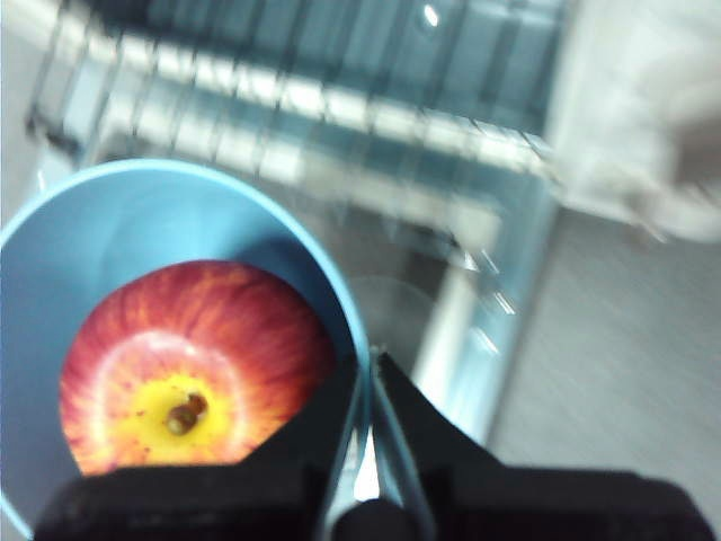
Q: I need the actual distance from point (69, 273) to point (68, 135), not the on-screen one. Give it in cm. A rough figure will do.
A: 18cm
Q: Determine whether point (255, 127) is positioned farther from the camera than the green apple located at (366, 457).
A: not in view
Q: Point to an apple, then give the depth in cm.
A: (193, 366), 13cm
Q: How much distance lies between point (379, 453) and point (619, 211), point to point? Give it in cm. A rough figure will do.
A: 16cm
